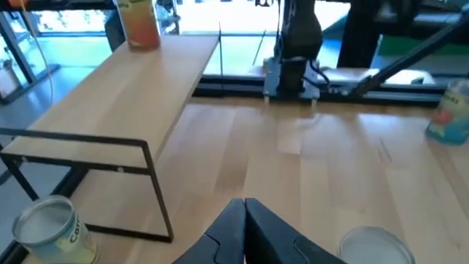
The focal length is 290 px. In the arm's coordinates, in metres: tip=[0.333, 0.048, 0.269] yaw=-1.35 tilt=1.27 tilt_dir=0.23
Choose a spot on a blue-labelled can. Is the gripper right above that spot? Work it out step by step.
Blue-labelled can: at (50, 232)
Going straight down, the gripper lands: below the picture
Gap right in the picture ≈ -0.212 m
Gap up in the picture ≈ 0.139 m
Picture right, in the arm's axes = (cos(yaw), sin(yaw)) = (cos(-1.35), sin(-1.35)) = (0.219, -0.976)
Picture up, in the arm's axes = (-sin(yaw), cos(yaw)) = (0.976, 0.219)
Move = gap right · picture right + gap up · picture up = -0.212 · (0.219, -0.976) + 0.139 · (0.976, 0.219) = (0.089, 0.237) m
Goal = tip + move = (0.333, 0.048) + (0.089, 0.237) = (0.422, 0.285) m
Length of the move = √(0.089² + 0.237²) = 0.253 m
Lined up (within 0.02 m)? 0.253 ≥ 0.02, so no
